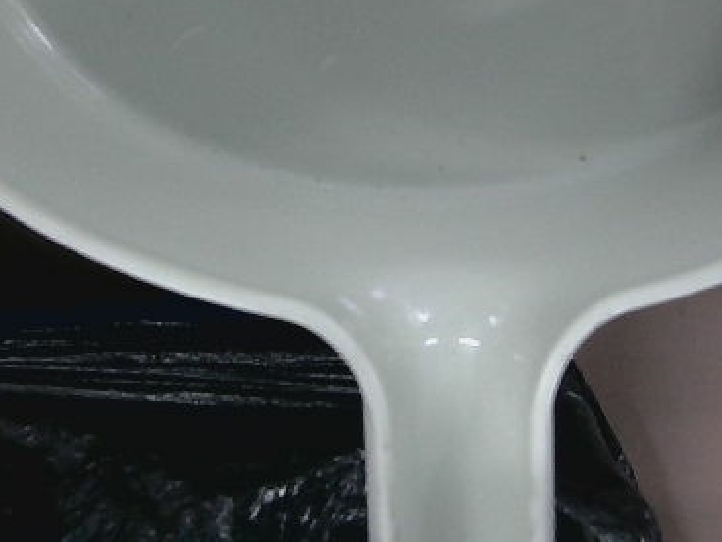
what depth is the spot at pixel (x=53, y=112) at
Measure in inches. Answer in a sentence.
The image puts the spot at pixel (x=53, y=112) at a depth of 7.2 inches.
What's farther from the viewpoint: the spot at pixel (x=275, y=160) or the spot at pixel (x=216, y=354)? Answer in a sentence.
Measured from the camera, the farther of the spot at pixel (x=275, y=160) and the spot at pixel (x=216, y=354) is the spot at pixel (x=216, y=354).
How far off is the spot at pixel (x=224, y=57) from whoever took this picture in inches? Answer in a sentence.
From the lens, the spot at pixel (x=224, y=57) is about 8.0 inches away.
what's the real distance the spot at pixel (x=0, y=138) to the spot at pixel (x=148, y=334)
Measure in inches. Answer in a sentence.
A straight line from the spot at pixel (x=0, y=138) to the spot at pixel (x=148, y=334) would be 5.3 inches long.
How far off is the spot at pixel (x=0, y=138) from whoever took this picture in inches? Answer in a sentence.
The camera sees the spot at pixel (x=0, y=138) at a depth of 6.4 inches.
What depth does the camera see the spot at pixel (x=148, y=334) at in inches? Answer in a sentence.
Relative to the camera, the spot at pixel (x=148, y=334) sits at a depth of 11.3 inches.
